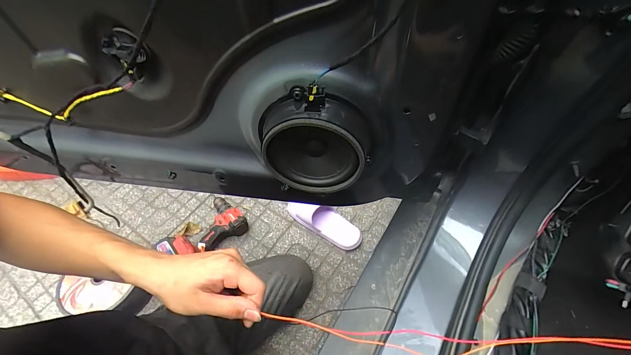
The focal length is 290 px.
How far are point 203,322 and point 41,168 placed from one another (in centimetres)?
40.2

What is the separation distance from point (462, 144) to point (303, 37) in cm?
33.1

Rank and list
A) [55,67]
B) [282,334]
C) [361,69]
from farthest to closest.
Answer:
[282,334] > [55,67] > [361,69]

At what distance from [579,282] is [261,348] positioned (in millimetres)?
663

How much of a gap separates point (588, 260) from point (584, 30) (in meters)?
0.34

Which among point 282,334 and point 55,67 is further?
point 282,334

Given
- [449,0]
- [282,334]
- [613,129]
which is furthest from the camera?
[282,334]

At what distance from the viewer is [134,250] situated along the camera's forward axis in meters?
0.32

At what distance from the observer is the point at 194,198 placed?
1008 millimetres

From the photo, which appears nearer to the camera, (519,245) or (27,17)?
(27,17)

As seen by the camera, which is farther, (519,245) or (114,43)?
(519,245)

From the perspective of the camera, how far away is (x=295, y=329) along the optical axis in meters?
0.75

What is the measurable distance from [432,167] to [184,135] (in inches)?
16.60

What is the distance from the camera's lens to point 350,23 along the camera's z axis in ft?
0.93

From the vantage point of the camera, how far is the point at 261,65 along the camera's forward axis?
30.0cm

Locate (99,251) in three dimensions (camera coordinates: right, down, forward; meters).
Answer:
(-0.232, 0.079, 0.311)

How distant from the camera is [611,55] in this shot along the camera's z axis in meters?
0.26

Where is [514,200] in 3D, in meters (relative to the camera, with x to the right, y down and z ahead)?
(0.263, 0.030, 0.382)

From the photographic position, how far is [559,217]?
0.42 meters

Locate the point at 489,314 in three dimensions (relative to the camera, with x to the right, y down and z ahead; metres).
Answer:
(0.241, 0.190, 0.402)

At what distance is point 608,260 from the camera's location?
341 mm

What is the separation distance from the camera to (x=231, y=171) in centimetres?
44.6

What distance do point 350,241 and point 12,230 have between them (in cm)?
72.0
